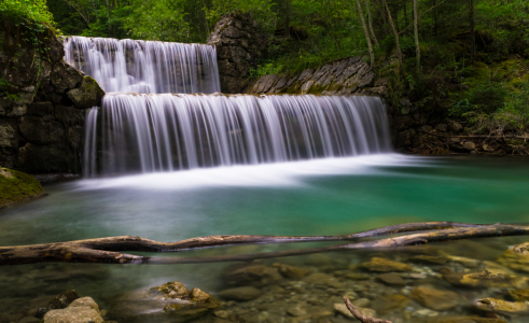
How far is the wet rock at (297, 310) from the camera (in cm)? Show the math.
Endpoints: (286, 312), (305, 309)
True size ≈ 13.6 cm
Size in pixels = sqrt((305 - 286)^2 + (312 - 309)^2) = 19 px
Focal length ≈ 320 px
Distance from the camera = focal length * true size / size in pixels = 320 * 13.6 / 19 = 229.1 cm
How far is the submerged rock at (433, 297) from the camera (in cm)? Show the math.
Endpoints: (409, 293), (457, 303)
True size ≈ 34.7 cm
Size in pixels = sqrt((457 - 409)^2 + (303 - 293)^2) = 49 px
Distance from the camera = focal length * true size / size in pixels = 320 * 34.7 / 49 = 226.6 cm
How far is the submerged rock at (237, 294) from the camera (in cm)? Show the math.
Endpoints: (218, 295), (261, 291)
True size ≈ 33.4 cm
Size in pixels = sqrt((261 - 218)^2 + (295 - 291)^2) = 43 px
Distance from the camera = focal length * true size / size in pixels = 320 * 33.4 / 43 = 248.6 cm
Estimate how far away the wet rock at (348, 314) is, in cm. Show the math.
Endpoints: (333, 307), (375, 316)
True size ≈ 29.1 cm
Size in pixels = sqrt((375 - 333)^2 + (316 - 307)^2) = 43 px
Distance from the camera = focal length * true size / size in pixels = 320 * 29.1 / 43 = 216.6 cm
